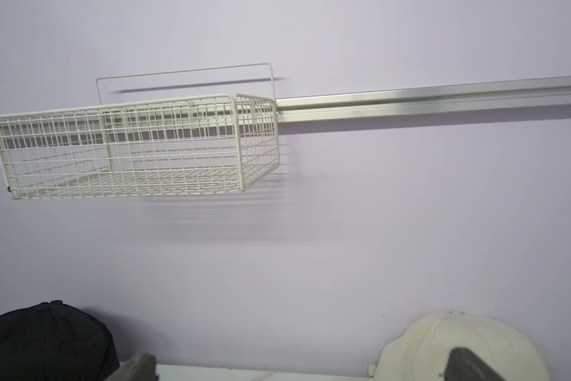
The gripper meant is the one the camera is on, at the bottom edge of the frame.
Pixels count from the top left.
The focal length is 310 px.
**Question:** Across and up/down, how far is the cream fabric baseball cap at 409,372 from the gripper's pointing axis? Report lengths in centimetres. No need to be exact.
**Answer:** 15 centimetres to the right, then 31 centimetres down

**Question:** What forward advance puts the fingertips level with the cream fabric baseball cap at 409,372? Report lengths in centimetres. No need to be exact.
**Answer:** 21 centimetres

